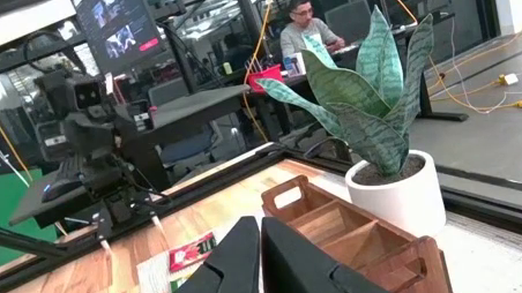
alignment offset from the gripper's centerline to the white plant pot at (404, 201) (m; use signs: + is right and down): (+0.16, +0.10)
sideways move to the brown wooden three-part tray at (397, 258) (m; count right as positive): +0.12
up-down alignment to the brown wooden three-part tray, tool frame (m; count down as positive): +0.11
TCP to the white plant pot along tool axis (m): 0.24
